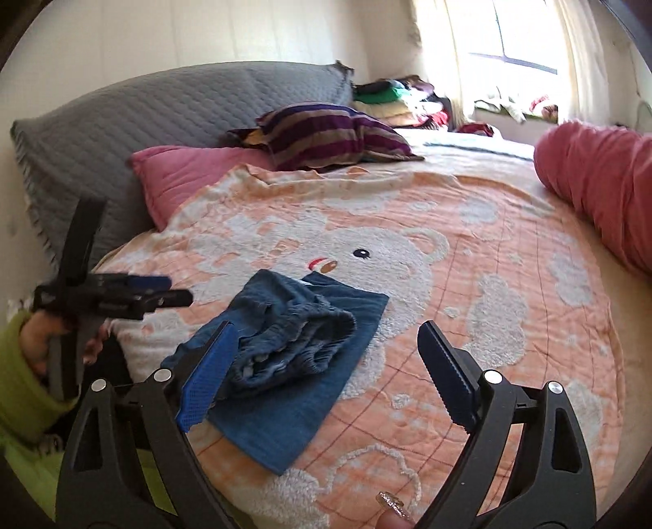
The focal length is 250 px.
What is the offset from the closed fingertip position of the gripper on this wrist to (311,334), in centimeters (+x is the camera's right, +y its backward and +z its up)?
(-1.4, -10.3, -3.4)

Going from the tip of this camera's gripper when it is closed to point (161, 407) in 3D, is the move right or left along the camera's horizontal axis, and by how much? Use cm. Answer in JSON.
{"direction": "left", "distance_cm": 4.9}

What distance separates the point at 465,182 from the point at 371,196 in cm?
29.1

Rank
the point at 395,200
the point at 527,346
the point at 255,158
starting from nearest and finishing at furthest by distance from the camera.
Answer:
the point at 527,346, the point at 395,200, the point at 255,158

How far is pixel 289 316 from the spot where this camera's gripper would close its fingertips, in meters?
0.112

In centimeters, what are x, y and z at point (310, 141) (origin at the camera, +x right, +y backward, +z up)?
(-5.0, -78.6, 40.3)

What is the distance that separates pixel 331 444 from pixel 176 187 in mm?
764

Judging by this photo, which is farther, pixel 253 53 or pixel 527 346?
pixel 253 53

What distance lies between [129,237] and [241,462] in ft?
2.577

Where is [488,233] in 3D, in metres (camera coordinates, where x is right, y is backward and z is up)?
(0.319, -0.415, 0.051)

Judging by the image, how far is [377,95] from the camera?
1644 millimetres

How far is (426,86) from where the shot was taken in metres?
1.822

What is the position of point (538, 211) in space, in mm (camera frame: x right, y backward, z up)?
(523, -443, 118)

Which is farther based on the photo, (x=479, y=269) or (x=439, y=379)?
(x=479, y=269)

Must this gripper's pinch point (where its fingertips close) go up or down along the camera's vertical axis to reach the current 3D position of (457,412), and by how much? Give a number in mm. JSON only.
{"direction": "down", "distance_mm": 17}

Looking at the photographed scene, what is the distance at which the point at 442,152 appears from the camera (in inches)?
38.49

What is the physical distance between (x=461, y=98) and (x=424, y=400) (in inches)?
107.92

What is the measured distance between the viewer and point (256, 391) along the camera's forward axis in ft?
0.661

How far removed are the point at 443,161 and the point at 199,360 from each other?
1.020 metres

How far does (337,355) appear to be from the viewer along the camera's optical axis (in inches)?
9.63

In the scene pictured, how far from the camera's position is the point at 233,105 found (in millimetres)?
916

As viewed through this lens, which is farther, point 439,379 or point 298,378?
point 298,378

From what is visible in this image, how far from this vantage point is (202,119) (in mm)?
811

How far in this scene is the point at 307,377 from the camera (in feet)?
0.730

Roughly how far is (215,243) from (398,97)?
5.873ft

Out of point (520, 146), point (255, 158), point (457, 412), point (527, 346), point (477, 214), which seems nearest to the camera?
point (457, 412)

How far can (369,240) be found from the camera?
0.457 meters
